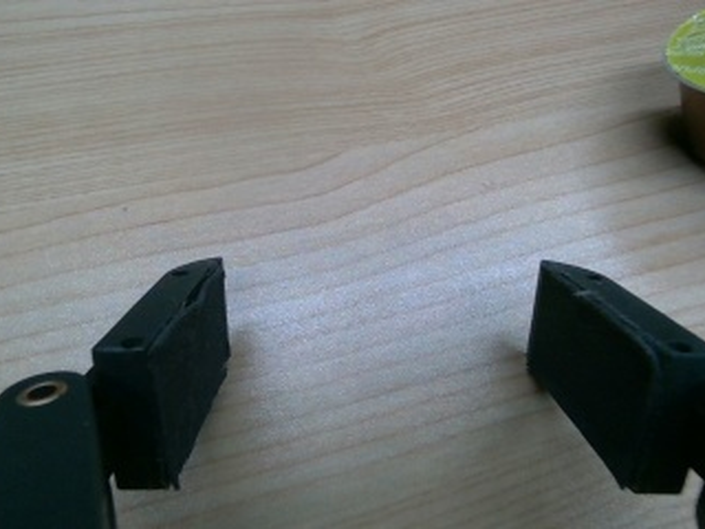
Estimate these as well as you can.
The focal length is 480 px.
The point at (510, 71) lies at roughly 15.6 cm from the camera.
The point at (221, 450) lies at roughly 9.7 cm from the camera.
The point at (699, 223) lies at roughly 12.9 cm from the camera.
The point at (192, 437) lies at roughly 7.5 cm from the camera.
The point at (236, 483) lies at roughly 9.4 cm from the camera.
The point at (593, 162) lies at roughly 13.8 cm from the camera.
